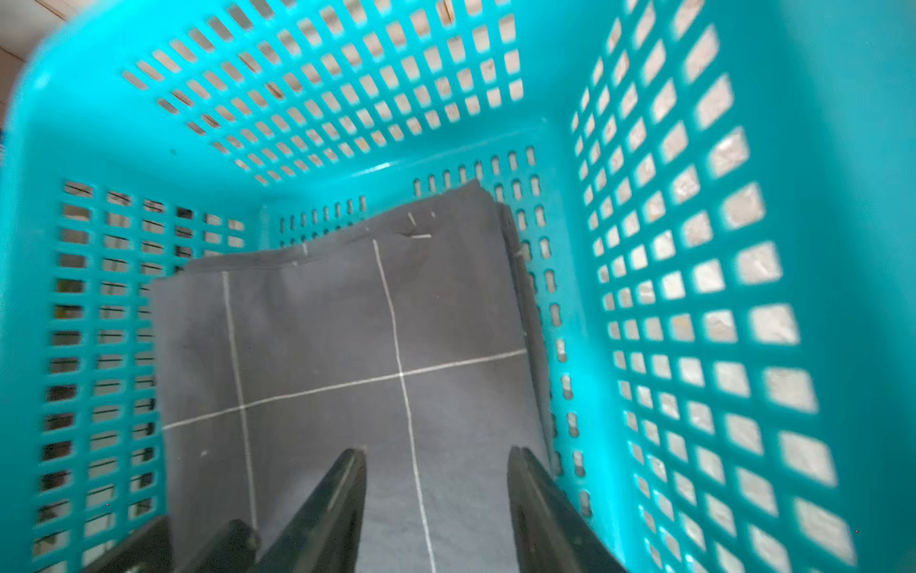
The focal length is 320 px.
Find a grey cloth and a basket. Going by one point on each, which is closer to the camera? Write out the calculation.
Grey cloth: at (291, 309), depth ≈ 17.5 cm
Basket: at (692, 140), depth ≈ 8.6 cm
Compare the depths: 8.6 < 17.5
Closer to the camera: basket
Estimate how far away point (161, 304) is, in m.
0.172
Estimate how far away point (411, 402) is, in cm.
15.6
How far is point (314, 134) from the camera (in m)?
0.182
